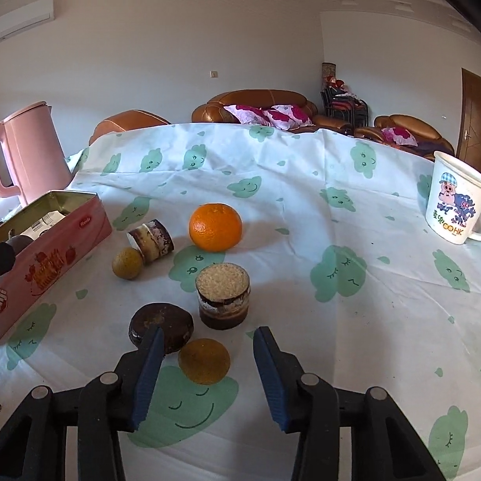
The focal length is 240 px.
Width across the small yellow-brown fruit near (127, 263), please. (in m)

about 0.028 meters

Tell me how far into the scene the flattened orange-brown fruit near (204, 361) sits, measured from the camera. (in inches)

about 4.6 inches

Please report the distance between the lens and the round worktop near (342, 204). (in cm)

about 25.1 centimeters

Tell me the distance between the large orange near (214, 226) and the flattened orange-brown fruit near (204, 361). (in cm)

about 11.4 centimeters

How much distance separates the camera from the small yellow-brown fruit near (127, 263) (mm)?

about 187 millimeters

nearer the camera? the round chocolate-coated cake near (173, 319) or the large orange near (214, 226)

the round chocolate-coated cake

